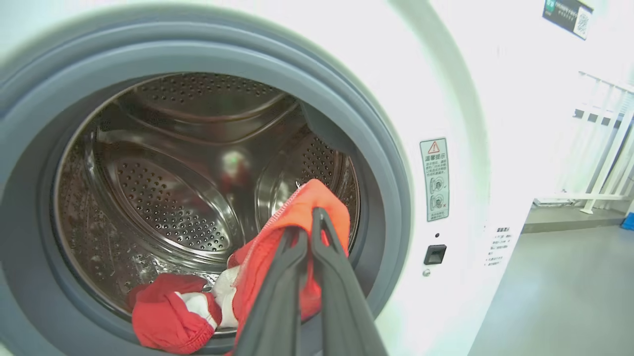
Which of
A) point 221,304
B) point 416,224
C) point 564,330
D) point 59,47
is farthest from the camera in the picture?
point 564,330

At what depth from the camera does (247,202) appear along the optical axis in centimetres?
47.4

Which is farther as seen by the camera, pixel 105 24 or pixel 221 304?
pixel 221 304

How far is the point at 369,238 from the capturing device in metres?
0.228

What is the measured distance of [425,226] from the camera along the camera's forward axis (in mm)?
214

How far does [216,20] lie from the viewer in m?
0.120

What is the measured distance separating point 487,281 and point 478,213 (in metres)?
0.087

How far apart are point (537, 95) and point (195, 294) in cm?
38.4

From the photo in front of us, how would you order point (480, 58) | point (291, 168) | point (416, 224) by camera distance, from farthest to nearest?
point (291, 168) > point (416, 224) > point (480, 58)

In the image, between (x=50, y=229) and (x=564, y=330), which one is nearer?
(x=50, y=229)

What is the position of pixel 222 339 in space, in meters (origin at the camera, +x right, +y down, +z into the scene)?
(-0.108, 0.195, 0.274)

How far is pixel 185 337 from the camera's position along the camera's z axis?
24.1cm

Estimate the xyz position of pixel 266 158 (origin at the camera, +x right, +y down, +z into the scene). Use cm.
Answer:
(-9.1, -2.4, 45.1)

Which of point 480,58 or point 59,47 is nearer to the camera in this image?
point 59,47

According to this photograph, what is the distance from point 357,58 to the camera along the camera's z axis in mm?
146

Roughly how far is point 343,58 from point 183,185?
0.405 metres

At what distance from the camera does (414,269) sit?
22.9 centimetres

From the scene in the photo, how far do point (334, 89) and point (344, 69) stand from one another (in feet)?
0.044

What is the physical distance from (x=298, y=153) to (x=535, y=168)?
33.5cm

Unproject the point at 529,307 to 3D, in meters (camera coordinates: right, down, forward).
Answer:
(0.710, 0.452, 0.767)

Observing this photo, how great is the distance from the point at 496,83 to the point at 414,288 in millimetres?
195

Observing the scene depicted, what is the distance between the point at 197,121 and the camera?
1.288 ft

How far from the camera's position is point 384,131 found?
0.168 m
